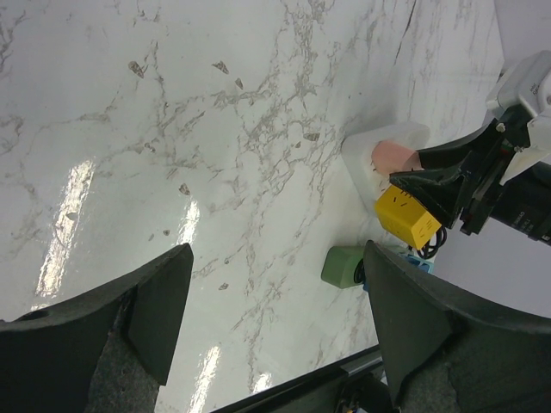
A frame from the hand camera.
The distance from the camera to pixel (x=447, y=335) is 2.9 inches.
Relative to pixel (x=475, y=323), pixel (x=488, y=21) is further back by 22.7 inches.
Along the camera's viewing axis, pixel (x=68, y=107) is 7.0 inches out.
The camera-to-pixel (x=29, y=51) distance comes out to 6.3 inches.
